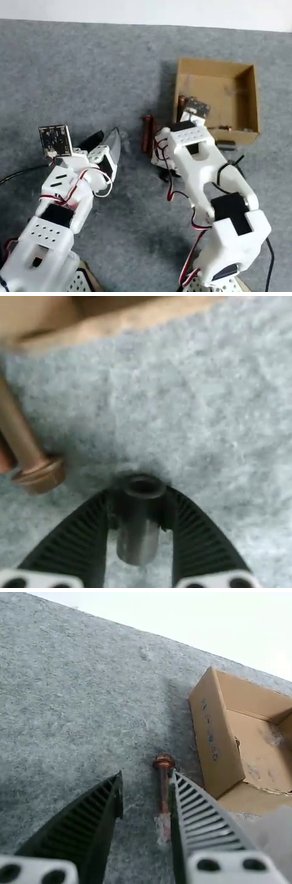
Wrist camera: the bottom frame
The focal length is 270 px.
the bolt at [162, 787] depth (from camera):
0.25 m
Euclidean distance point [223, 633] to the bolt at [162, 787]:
0.34 m
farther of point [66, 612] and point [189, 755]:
Point [66, 612]
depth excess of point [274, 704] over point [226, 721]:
0.11 m
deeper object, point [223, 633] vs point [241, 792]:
Point [223, 633]
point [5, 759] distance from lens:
0.21 m
